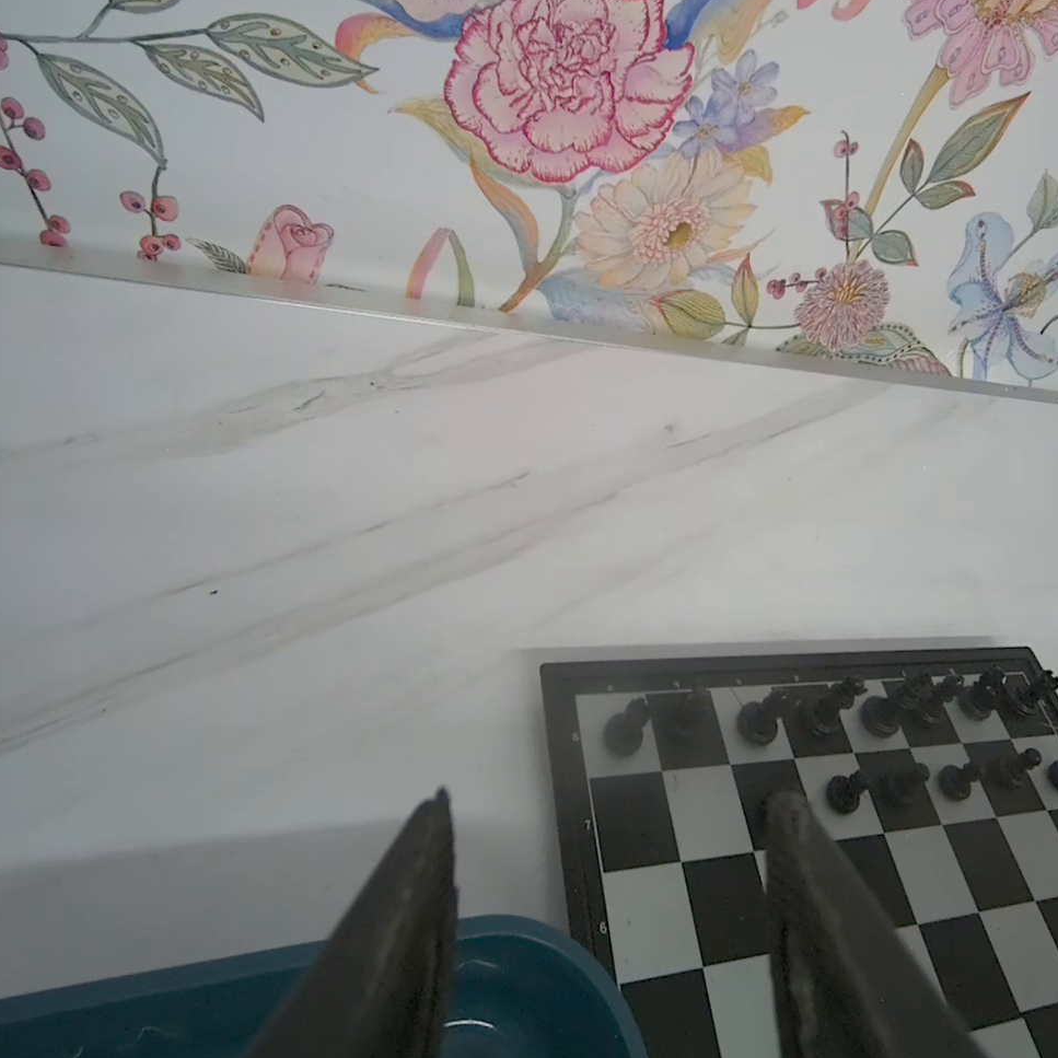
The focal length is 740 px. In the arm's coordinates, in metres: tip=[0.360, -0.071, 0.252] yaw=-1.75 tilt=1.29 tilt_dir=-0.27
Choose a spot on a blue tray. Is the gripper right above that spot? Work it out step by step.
Blue tray: at (160, 1030)
Spot straight below the gripper: below the picture
Offset right in the picture ≈ -0.076 m
Offset up in the picture ≈ 0.011 m
Picture right, in the arm's axes = (cos(yaw), sin(yaw)) = (cos(-1.75), sin(-1.75)) = (-0.178, -0.984)
Picture up, in the arm's axes = (-sin(yaw), cos(yaw)) = (0.984, -0.178)
Move = offset right · picture right + offset up · picture up = -0.076 · (-0.178, -0.984) + 0.011 · (0.984, -0.178) = (0.024, 0.073) m
Goal = tip + move = (0.360, -0.071) + (0.024, 0.073) = (0.384, 0.002) m
Length of the move = √(0.024² + 0.073²) = 0.077 m
Lined up (within 0.02 m)? 0.077 ≥ 0.02, so no
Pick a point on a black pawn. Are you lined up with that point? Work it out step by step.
Black pawn: at (627, 724)
Spot straight below the gripper: below the picture
Offset right in the picture ≈ 0.079 m
Offset up in the picture ≈ 0.126 m
Picture right, in the arm's axes = (cos(yaw), sin(yaw)) = (cos(-1.75), sin(-1.75)) = (-0.178, -0.984)
Picture up, in the arm's axes = (-sin(yaw), cos(yaw)) = (0.984, -0.178)
Move = offset right · picture right + offset up · picture up = 0.079 · (-0.178, -0.984) + 0.126 · (0.984, -0.178) = (0.110, -0.100) m
Goal = tip + move = (0.360, -0.071) + (0.110, -0.100) = (0.470, -0.171) m
Length of the move = √(0.110² + (-0.100)²) = 0.149 m
Lined up (within 0.02 m)? 0.149 ≥ 0.02, so no
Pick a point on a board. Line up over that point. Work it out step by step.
Board: at (1021, 893)
Spot straight below the gripper: below the picture
Offset right in the picture ≈ 0.277 m
Offset up in the picture ≈ 0.075 m
Picture right, in the arm's axes = (cos(yaw), sin(yaw)) = (cos(-1.75), sin(-1.75)) = (-0.178, -0.984)
Picture up, in the arm's axes = (-sin(yaw), cos(yaw)) = (0.984, -0.178)
Move = offset right · picture right + offset up · picture up = 0.277 · (-0.178, -0.984) + 0.075 · (0.984, -0.178) = (0.024, -0.286) m
Goal = tip + move = (0.360, -0.071) + (0.024, -0.286) = (0.384, -0.357) m
Length of the move = √(0.024² + (-0.286)²) = 0.287 m
Lined up already (within 0.02 m)? 0.287 ≥ 0.02, so no
